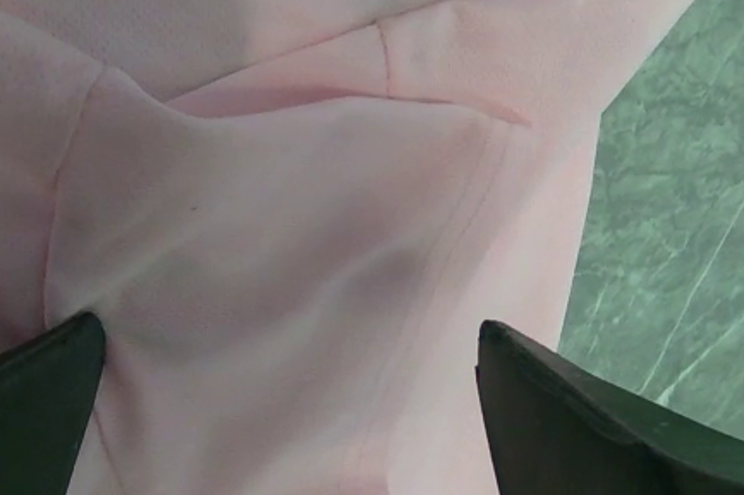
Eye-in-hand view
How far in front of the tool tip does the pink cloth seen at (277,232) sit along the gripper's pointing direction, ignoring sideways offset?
24 mm
